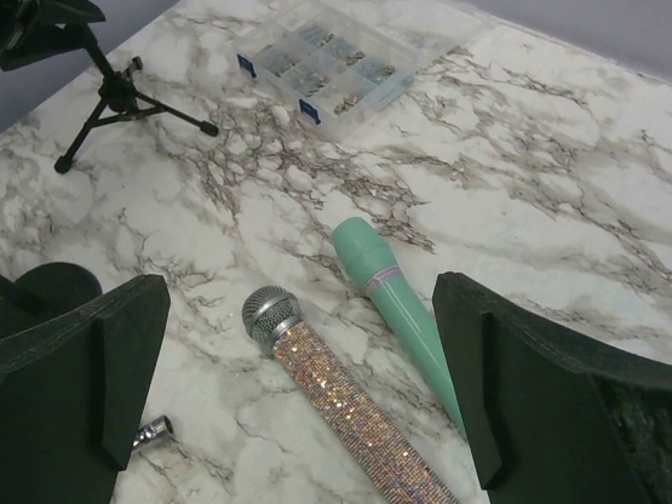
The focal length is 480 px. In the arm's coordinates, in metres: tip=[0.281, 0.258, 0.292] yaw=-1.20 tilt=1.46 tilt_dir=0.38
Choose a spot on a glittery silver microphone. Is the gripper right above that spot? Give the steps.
Glittery silver microphone: at (371, 437)
Where the gripper would land: (353, 431)
Error right in the picture ≈ 0.012 m
Error up in the picture ≈ -0.005 m
Picture right, in the arm's axes = (cos(yaw), sin(yaw)) = (cos(-1.20), sin(-1.20)) = (0.362, -0.932)
Picture up, in the arm's axes = (-sin(yaw), cos(yaw)) = (0.932, 0.362)
Move = error right · picture right + error up · picture up = 0.012 · (0.362, -0.932) + (-0.005) · (0.932, 0.362) = (0.000, -0.013) m
Goal = tip + move = (0.281, 0.258) + (0.000, -0.013) = (0.281, 0.245) m
Length of the move = √(0.000² + (-0.013)²) = 0.013 m
Lined up (within 0.02 m)? 0.013 < 0.02, so yes
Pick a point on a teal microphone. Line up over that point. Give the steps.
Teal microphone: at (366, 256)
Where the gripper would land: (353, 431)
Error right in the picture ≈ 0.019 m
Error up in the picture ≈ 0.140 m
Picture right, in the arm's axes = (cos(yaw), sin(yaw)) = (cos(-1.20), sin(-1.20)) = (0.362, -0.932)
Picture up, in the arm's axes = (-sin(yaw), cos(yaw)) = (0.932, 0.362)
Move = error right · picture right + error up · picture up = 0.019 · (0.362, -0.932) + 0.140 · (0.932, 0.362) = (0.137, 0.033) m
Goal = tip + move = (0.281, 0.258) + (0.137, 0.033) = (0.418, 0.291) m
Length of the move = √(0.137² + 0.033²) = 0.141 m
Already lined up (within 0.02 m)? 0.141 ≥ 0.02, so no
